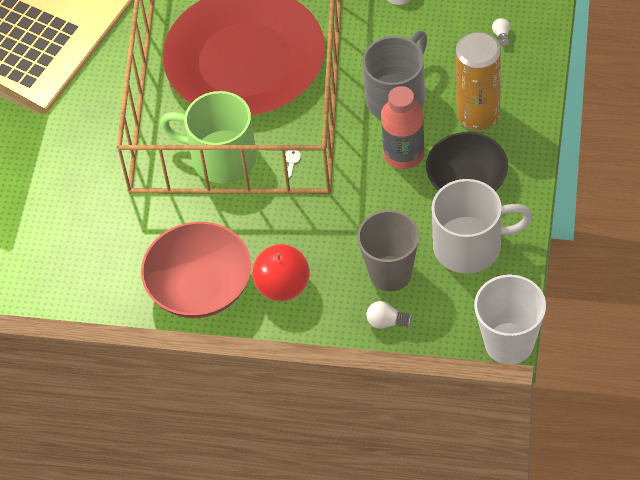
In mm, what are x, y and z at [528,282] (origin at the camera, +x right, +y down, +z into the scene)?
(234, 48, 2367)

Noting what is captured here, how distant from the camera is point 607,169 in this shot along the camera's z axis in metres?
3.684

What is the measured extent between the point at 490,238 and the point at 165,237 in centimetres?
38.3

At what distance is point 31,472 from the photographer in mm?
2243

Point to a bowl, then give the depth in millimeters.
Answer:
(467, 160), 2561 millimeters

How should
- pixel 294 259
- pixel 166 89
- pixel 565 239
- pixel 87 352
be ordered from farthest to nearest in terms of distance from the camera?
1. pixel 565 239
2. pixel 166 89
3. pixel 294 259
4. pixel 87 352

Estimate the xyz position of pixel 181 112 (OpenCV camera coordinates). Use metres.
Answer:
(-0.173, -0.159, 2.633)

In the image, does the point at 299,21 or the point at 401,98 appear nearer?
the point at 401,98

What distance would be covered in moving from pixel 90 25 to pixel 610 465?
3.918ft

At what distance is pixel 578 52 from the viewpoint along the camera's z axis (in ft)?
10.419

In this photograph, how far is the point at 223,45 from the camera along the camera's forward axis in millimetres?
2682

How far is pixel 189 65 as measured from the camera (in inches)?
104.80

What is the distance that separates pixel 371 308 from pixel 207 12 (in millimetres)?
502

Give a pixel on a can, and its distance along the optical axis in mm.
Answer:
[478, 81], 2501 mm

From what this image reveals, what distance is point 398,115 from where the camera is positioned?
248.9 centimetres

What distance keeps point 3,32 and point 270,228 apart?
463 millimetres

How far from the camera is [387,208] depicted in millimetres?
2535

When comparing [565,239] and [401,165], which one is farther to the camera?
[565,239]

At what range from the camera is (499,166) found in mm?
2541
